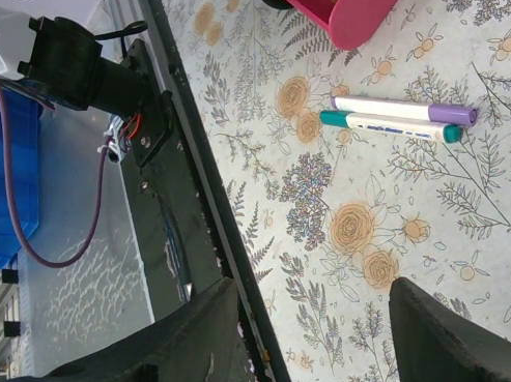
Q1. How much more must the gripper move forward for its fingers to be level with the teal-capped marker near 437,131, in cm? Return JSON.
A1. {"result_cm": 16.4}

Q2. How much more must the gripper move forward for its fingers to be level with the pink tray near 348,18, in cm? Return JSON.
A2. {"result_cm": 25.9}

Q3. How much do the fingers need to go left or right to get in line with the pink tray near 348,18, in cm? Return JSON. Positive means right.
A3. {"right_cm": 2.6}

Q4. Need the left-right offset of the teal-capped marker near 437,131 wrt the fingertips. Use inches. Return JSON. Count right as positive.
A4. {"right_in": 3.3}

